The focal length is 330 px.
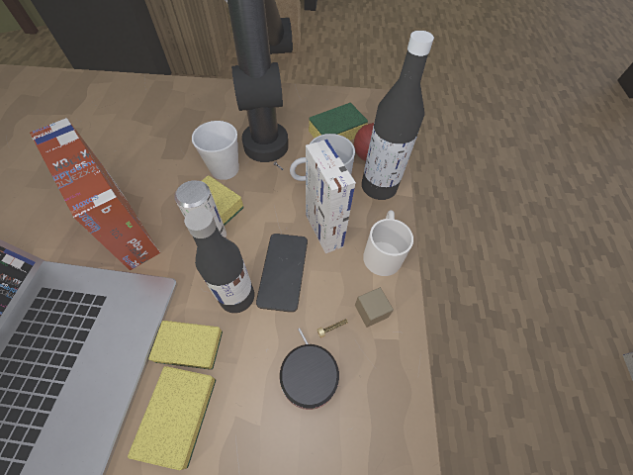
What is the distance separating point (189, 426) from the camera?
17.21 inches

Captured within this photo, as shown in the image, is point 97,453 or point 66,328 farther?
point 66,328

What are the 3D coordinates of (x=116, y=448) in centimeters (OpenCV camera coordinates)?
(-26.9, 28.4, 44.5)

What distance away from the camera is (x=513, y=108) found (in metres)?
2.069

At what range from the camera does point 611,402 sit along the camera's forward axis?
1214mm

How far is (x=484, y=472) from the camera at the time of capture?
43.08 inches

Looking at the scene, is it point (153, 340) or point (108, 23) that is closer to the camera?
point (153, 340)

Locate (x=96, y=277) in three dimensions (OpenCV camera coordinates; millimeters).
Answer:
(-371, 68, 559)

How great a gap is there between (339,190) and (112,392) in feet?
1.409

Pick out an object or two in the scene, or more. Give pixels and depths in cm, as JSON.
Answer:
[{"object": "phone", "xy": [282, 273], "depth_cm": 57.5}, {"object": "bottle", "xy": [220, 262], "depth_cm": 41.3}, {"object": "box", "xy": [327, 194], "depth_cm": 47.4}, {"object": "cup", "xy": [218, 140], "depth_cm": 68.0}]

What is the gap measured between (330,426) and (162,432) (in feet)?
0.733

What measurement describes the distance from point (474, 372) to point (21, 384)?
132.0cm

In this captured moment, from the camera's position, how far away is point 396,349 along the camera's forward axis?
521 mm

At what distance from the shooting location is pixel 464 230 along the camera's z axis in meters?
1.589

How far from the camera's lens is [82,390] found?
47.0 centimetres

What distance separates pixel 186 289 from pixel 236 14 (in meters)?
0.450

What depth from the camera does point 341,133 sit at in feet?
2.380

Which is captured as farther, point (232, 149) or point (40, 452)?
point (232, 149)
